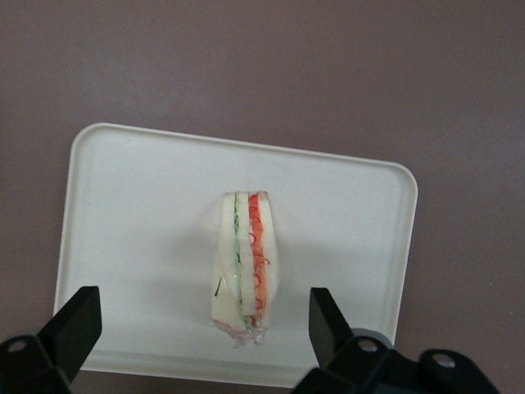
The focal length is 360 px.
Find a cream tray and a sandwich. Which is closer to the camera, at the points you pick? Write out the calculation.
Cream tray: pixel (141, 221), depth ≈ 38.3 cm
Sandwich: pixel (248, 266), depth ≈ 32.9 cm
Comparison: 32.9 < 38.3
Closer to the camera: sandwich
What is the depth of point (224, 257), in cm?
34.5
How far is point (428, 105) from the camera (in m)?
0.399
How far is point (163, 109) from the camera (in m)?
0.381
